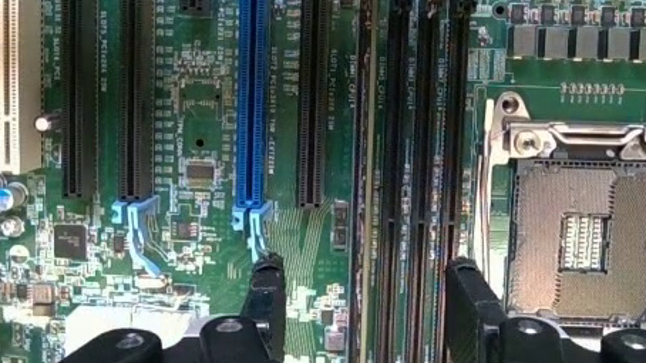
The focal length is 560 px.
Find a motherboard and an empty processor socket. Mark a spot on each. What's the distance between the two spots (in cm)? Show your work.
Motherboard: pixel (191, 125), depth ≈ 19.8 cm
Empty processor socket: pixel (591, 239), depth ≈ 19.4 cm
Offset across the image ≈ 14.5 cm
Depth offset = 19.8 - 19.4 = 0.4 cm
Straight-line distance = √(offset across the image² + depth offset²) = √(14.5² + 0.4²) = 14.5 cm
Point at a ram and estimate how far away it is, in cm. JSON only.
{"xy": [364, 182], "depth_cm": 19.5}
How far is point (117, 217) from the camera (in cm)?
18.6
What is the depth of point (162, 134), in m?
0.20
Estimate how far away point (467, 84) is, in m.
0.19
